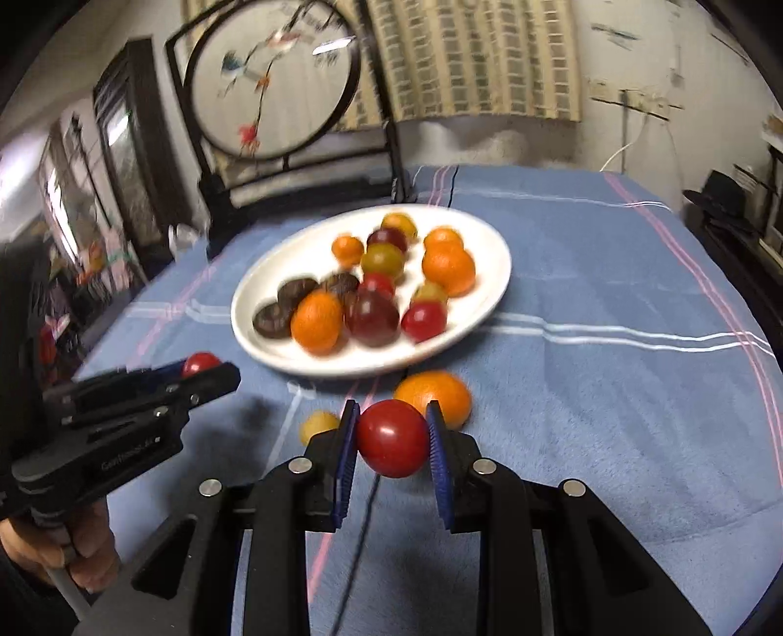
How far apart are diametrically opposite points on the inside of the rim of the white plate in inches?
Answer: around 9.7 inches
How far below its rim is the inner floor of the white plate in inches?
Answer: around 1.3 inches
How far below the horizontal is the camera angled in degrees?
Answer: around 40 deg
